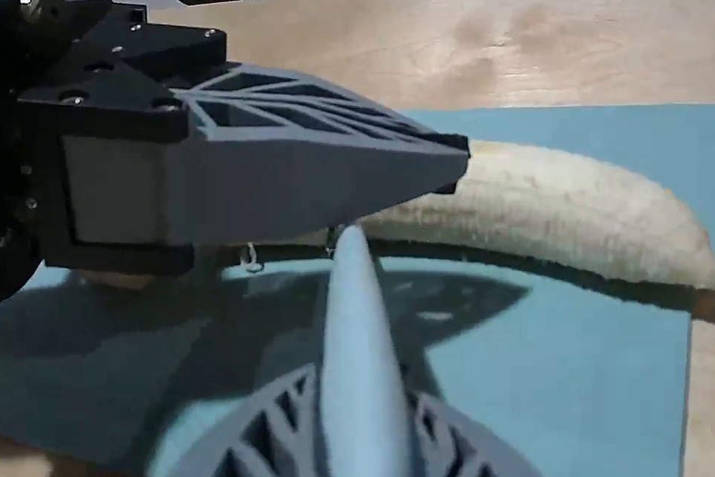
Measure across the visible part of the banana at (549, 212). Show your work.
Actual size ≈ 2.8 cm
Edge pixels: (541, 263), (561, 150)
Size in the image = √((561 − 541)² + (263 − 150)²) = 115 px
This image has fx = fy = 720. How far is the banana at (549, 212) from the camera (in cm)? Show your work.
Distance = focal length × actual size / size in the image = 720 × 2.8 / 115 = 17.5 cm
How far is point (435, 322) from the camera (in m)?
0.174
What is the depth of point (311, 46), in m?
0.427
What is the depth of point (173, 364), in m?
0.180
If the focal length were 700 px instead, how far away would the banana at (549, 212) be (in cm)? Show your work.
Distance = focal length × actual size / size in the image = 700 × 2.8 / 115 = 17.0 cm
